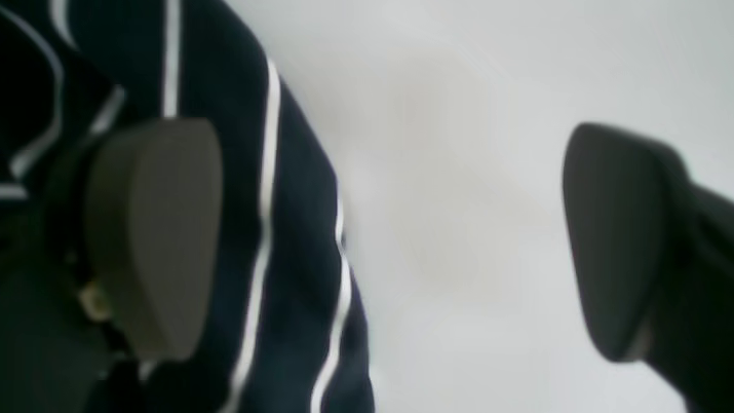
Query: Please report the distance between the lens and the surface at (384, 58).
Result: 168 mm
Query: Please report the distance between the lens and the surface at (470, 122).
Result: 169 mm
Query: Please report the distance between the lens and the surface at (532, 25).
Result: 162 mm
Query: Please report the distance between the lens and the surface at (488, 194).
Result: 172 mm
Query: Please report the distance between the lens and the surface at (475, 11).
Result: 163 mm
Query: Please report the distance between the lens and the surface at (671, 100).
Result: 161 mm
